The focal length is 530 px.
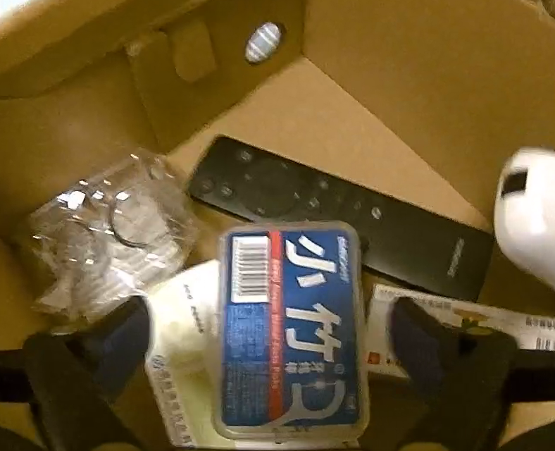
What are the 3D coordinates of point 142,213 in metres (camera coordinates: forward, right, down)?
(0.224, -0.059, -0.005)

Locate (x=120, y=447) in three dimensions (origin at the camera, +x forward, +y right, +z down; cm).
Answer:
(6.4, -2.1, 3.0)

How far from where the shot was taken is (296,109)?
29.3cm

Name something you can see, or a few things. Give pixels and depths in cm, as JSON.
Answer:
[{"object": "cardboard box", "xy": [425, 39], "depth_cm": 21.4}, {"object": "white packet", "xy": [178, 335], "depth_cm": 21.5}, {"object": "blue floss case", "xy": [291, 328], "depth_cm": 18.5}]

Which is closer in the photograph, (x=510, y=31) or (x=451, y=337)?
(x=451, y=337)

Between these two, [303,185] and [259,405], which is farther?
[303,185]

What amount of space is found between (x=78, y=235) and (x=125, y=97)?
6.6cm

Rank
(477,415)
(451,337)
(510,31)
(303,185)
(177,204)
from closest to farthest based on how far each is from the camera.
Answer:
(477,415) < (451,337) < (510,31) < (177,204) < (303,185)

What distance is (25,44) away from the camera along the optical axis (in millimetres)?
168

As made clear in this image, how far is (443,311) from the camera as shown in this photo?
0.214 meters

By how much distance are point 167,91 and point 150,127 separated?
0.022m

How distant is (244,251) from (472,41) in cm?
12.3

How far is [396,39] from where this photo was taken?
0.231 metres

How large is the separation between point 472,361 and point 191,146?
222mm

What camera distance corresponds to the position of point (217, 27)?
23.5 centimetres

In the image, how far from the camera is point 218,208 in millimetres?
256

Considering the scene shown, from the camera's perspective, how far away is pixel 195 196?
10.13 inches

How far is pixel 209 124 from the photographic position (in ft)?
0.944
